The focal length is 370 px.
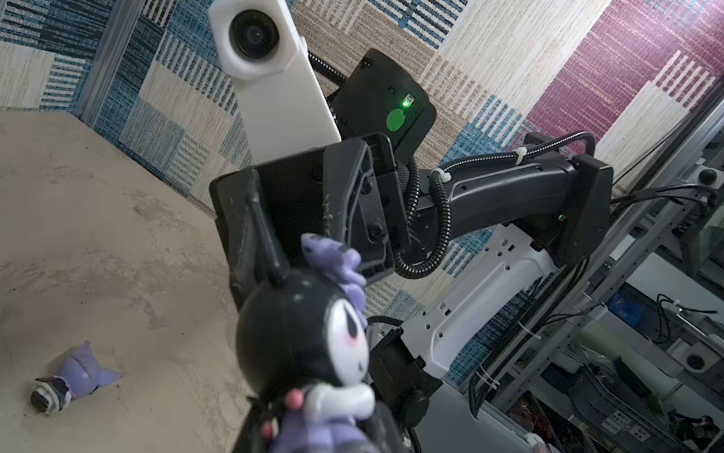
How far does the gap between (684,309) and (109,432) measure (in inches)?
34.81

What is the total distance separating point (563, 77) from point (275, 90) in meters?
0.68

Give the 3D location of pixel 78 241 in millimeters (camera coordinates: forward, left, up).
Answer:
(476, 386, -19)

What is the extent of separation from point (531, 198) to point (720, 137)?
0.56 meters

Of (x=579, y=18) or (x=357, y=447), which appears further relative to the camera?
(x=579, y=18)

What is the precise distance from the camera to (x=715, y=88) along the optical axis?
0.69 metres

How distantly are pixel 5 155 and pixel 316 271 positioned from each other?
67.6cm

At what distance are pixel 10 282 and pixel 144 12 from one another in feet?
1.97

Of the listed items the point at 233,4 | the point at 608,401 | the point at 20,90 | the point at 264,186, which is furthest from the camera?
the point at 608,401

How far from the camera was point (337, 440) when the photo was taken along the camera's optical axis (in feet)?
0.24

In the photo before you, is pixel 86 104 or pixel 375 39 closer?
pixel 375 39

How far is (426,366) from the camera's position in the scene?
0.47 meters

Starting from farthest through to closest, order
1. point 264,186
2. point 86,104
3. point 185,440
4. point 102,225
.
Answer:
point 86,104
point 102,225
point 185,440
point 264,186

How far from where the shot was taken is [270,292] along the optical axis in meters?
0.09

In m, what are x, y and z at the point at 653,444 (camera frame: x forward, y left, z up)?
(2.026, -1.413, -0.988)

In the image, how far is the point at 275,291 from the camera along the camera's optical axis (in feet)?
0.29

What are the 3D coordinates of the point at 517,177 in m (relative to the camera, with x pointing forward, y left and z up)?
(0.384, -0.150, 0.046)

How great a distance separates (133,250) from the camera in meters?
0.53

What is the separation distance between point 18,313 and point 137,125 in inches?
21.49

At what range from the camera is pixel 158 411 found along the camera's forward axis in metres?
0.38

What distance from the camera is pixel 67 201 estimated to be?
52.2 cm

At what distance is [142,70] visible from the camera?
75.6 cm

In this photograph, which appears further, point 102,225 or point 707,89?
point 707,89
